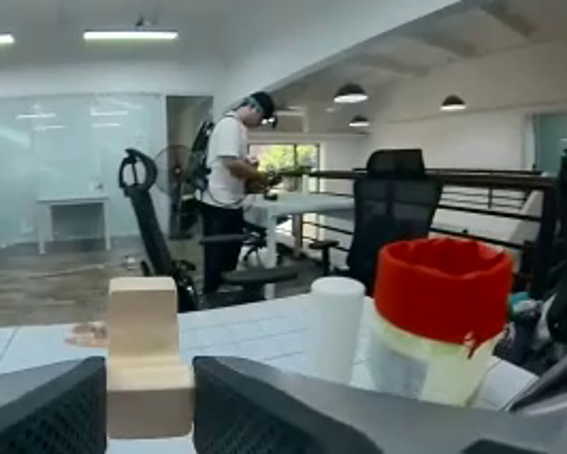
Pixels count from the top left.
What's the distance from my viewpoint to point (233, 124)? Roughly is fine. 213 cm.
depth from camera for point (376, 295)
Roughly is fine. 50 cm.
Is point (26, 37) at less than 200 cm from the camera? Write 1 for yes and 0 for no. 0
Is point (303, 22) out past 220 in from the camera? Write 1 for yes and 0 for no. 0
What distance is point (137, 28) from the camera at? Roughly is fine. 318 cm.
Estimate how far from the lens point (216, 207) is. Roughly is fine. 216 cm.
